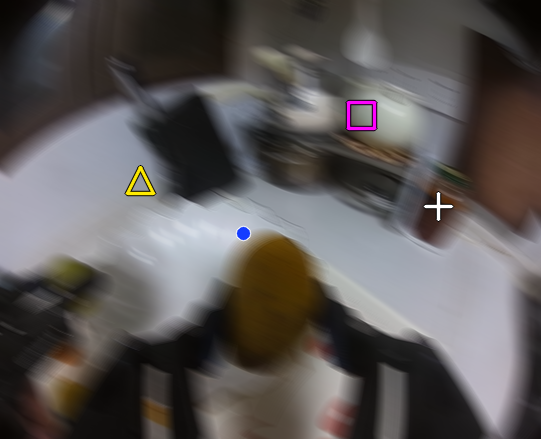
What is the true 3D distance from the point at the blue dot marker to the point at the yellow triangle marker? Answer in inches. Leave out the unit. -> 11.6
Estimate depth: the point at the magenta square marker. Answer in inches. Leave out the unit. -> 12.3
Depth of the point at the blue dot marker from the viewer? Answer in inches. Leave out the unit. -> 11.6
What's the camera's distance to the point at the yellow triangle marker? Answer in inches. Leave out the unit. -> 15.2
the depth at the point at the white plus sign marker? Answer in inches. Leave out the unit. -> 10.8
